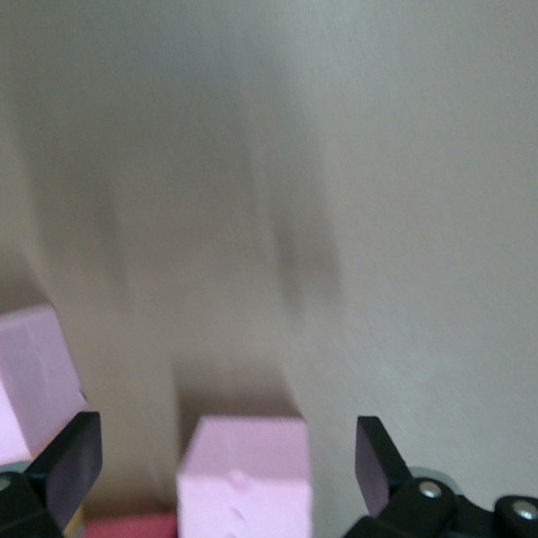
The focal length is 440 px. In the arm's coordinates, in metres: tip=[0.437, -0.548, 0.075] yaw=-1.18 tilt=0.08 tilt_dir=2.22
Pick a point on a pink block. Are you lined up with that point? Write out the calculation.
Pink block: pixel (241, 476)
Going straight down, the gripper lands at: (250, 367)
Offset right in the image ~ 0.001 m
Offset up in the image ~ -0.031 m
Image right, in the arm's axes = (cos(yaw), sin(yaw)) = (cos(-1.18), sin(-1.18)) = (0.381, -0.925)
Image up, in the arm's axes = (-sin(yaw), cos(yaw)) = (0.925, 0.381)
Move = offset right * image right + offset up * image up = 0.001 * (0.381, -0.925) + (-0.031) * (0.925, 0.381) = (-0.028, -0.013) m
Goal = tip + move = (0.437, -0.548) + (-0.028, -0.013) = (0.409, -0.561) m
Length of the move = sqrt((-0.028)**2 + (-0.013)**2) = 0.031 m
Lined up (within 0.02 m)? 0.031 >= 0.02, so no
